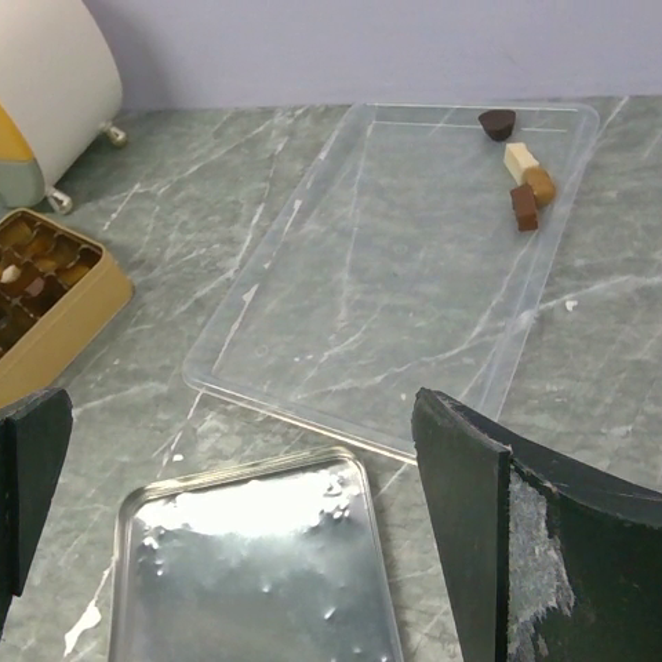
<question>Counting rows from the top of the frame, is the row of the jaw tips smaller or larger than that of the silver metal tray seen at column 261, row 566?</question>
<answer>smaller</answer>
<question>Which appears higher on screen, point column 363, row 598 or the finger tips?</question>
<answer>the finger tips</answer>
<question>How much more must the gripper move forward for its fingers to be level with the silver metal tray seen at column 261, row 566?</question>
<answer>5.2 centimetres</answer>
